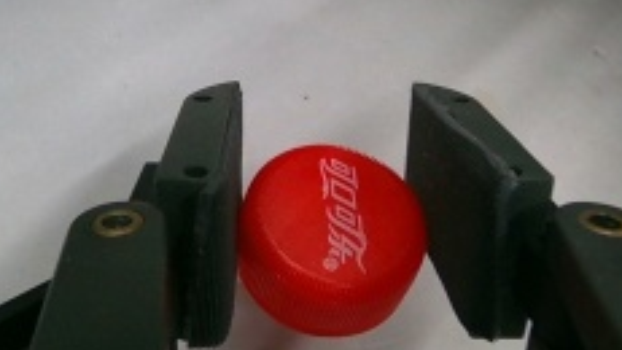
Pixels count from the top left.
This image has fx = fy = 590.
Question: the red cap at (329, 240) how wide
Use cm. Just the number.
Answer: 2.8

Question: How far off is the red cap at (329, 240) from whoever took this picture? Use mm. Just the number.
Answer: 86

